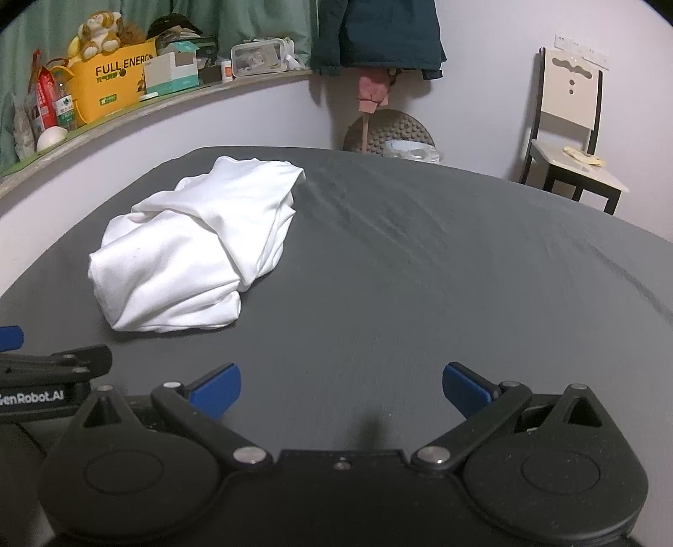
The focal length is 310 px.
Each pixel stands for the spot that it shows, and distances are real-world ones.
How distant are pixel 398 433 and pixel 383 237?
9.33 inches

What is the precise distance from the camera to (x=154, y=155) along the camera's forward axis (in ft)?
2.002

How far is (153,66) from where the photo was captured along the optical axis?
2.406 ft

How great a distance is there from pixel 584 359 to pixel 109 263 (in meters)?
0.426

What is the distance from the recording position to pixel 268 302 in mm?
288

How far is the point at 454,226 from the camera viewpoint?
15.34 inches

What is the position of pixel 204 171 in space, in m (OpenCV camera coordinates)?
(-0.283, -0.245, 0.563)

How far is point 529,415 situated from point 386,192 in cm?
42.7

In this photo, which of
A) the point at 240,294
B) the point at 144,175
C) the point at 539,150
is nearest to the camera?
the point at 240,294

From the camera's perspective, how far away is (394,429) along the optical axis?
7.73 inches

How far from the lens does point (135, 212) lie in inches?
13.06

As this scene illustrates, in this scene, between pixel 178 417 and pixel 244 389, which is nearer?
pixel 178 417

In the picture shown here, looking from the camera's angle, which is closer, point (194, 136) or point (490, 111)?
point (194, 136)

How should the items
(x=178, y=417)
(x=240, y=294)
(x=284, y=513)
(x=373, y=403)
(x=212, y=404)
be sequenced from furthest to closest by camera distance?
(x=240, y=294) → (x=373, y=403) → (x=212, y=404) → (x=178, y=417) → (x=284, y=513)

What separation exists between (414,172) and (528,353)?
0.391 m

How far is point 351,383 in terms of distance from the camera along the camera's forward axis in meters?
0.225

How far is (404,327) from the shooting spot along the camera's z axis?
10.46 inches

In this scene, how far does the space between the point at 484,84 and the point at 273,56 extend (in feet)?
3.527

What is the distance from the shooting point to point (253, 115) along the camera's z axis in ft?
3.088

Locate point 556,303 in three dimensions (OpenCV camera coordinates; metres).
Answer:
(0.231, 0.012, 0.282)

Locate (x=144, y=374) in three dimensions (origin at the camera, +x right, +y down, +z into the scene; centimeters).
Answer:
(-16.9, 7.1, 22.3)

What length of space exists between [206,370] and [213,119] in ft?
2.717

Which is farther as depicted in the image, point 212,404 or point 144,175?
point 144,175
